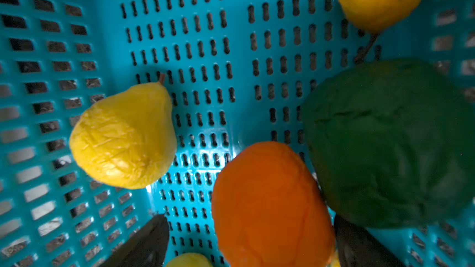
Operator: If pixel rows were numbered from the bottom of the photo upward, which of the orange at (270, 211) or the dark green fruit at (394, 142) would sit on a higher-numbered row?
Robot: the dark green fruit
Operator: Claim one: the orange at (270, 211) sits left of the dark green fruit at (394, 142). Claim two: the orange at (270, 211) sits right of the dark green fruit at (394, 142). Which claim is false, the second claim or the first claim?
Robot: the second claim
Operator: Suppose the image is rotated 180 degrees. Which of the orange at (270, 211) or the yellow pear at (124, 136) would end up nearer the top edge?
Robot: the orange
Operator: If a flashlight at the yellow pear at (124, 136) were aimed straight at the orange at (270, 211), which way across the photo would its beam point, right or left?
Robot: right
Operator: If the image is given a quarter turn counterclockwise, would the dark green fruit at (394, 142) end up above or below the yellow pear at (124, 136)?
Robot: above
